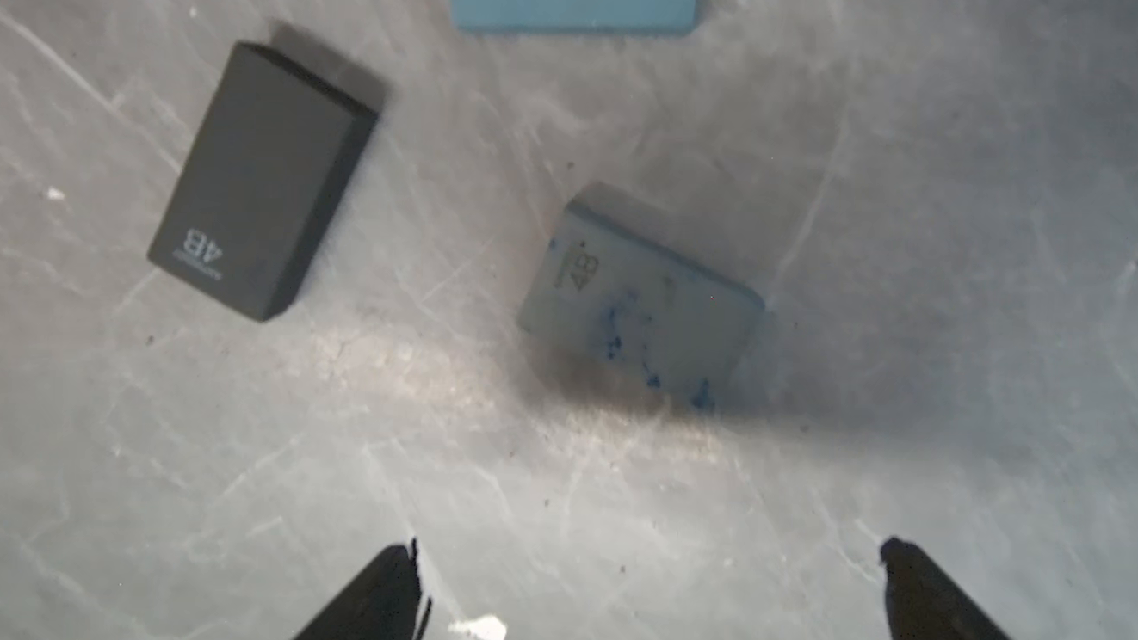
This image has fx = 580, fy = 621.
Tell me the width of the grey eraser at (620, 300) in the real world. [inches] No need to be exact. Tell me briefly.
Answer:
About 1 inch.
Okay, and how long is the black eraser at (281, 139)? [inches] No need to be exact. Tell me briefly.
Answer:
Approximately 2 inches.
